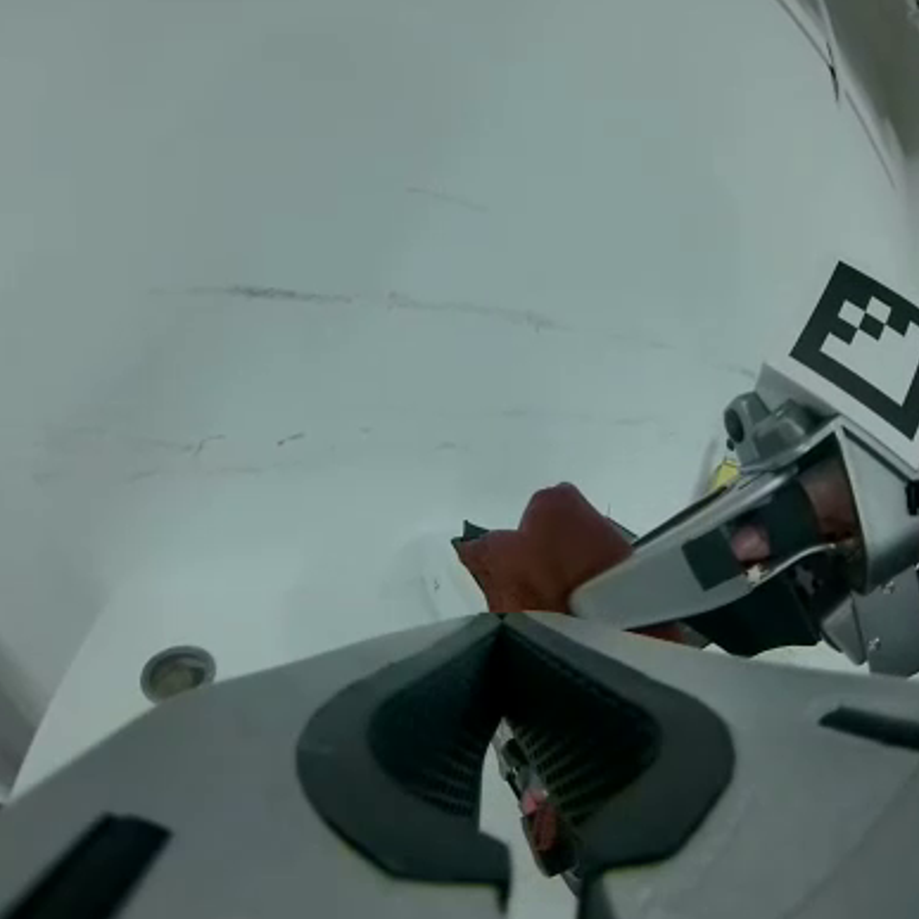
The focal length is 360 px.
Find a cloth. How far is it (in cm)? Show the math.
Location: (554, 542)
Edges: (485, 590), (607, 521)
Apparent size = √((607 − 485)² + (590 − 521)²) = 140 px
Physical size ≈ 6.8 cm
Distance = focal length × physical size / apparent size = 360 × 6.8 / 140 = 17.5 cm
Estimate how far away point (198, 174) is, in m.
0.22
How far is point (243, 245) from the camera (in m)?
0.25
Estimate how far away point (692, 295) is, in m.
0.47
